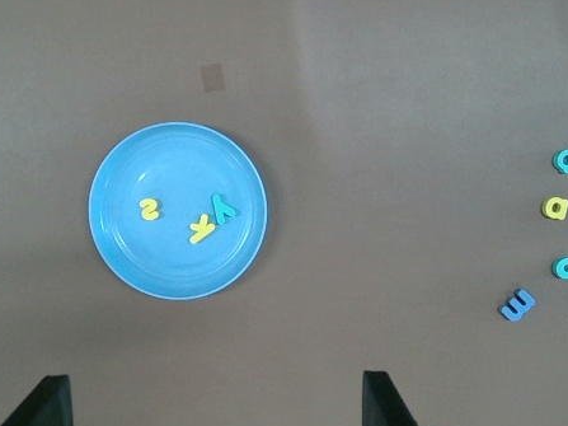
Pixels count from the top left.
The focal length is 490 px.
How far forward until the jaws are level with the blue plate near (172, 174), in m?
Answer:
approximately 0.401 meters
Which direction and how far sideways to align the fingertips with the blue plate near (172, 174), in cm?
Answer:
left by 7.9 centimeters
